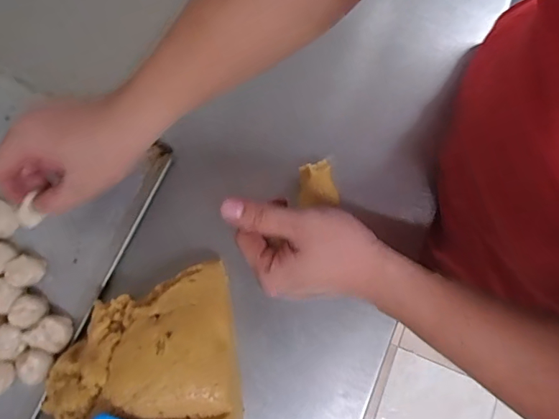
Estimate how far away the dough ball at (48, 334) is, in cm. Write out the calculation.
Edge pixels: (22, 334), (73, 334)
True span ≈ 4.7 cm
Apparent span = 73 - 22 = 51 px
Focal length ≈ 440 px
Distance from the camera = focal length × true span / apparent span = 440 × 4.7 / 51 = 40.5 cm
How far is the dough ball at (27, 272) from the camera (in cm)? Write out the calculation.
Edge pixels: (4, 271), (45, 271)
True span ≈ 4.0 cm
Apparent span = 45 - 4 = 41 px
Distance from the camera = focal length × true span / apparent span = 440 × 4.0 / 41 = 42.9 cm
